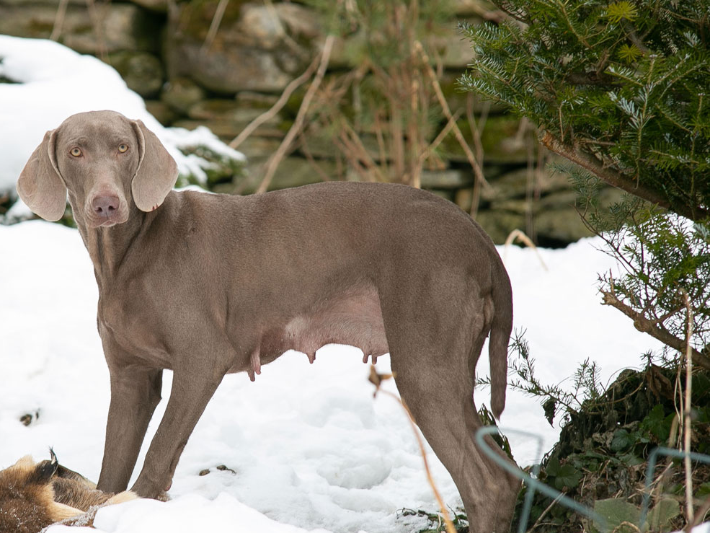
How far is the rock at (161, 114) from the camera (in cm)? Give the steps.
Edge pixels: (145, 100), (172, 124)
True size: about 34.2 cm
Apparent size = sqrt((172 - 145)^2 + (124 - 100)^2) = 36 px
Focal length: about 1700 px
Distance = focal length * true size / apparent size = 1700 * 34.2 / 36 = 1615.0 cm
